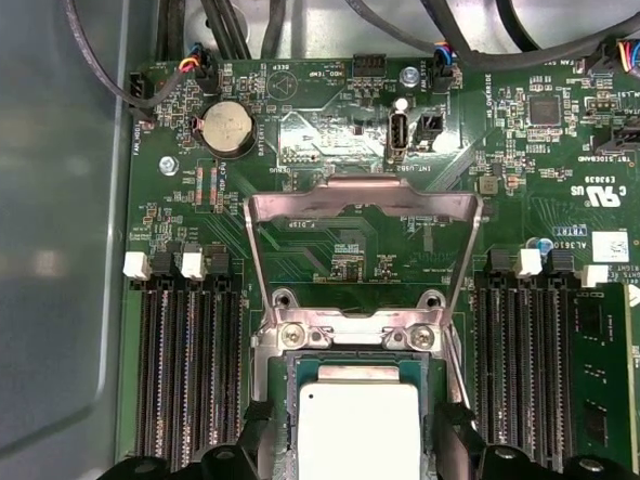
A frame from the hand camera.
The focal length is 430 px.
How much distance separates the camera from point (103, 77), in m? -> Approx. 0.144 meters.
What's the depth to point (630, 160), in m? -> Approx. 0.159 meters.
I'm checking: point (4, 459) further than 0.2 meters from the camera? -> Nope.
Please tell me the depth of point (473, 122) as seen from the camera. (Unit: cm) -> Approx. 16.5 centimeters.
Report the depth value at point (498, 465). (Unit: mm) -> Approx. 93 millimeters.
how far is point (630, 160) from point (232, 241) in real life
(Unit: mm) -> Approx. 155 millimeters.
